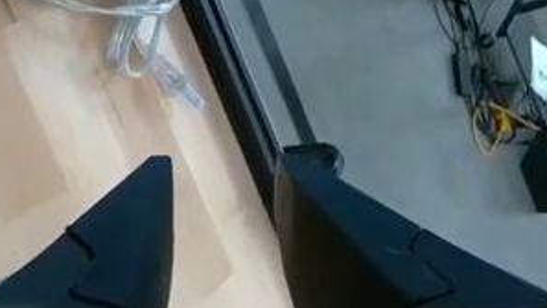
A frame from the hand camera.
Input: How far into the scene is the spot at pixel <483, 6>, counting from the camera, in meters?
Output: 2.9 m
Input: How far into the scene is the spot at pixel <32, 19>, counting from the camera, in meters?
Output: 0.3 m
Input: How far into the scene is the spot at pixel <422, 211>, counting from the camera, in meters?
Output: 2.3 m
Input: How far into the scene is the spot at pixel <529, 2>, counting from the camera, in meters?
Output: 3.0 m
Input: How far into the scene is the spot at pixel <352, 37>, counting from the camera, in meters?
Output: 2.2 m
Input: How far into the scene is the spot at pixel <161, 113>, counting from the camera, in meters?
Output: 0.4 m
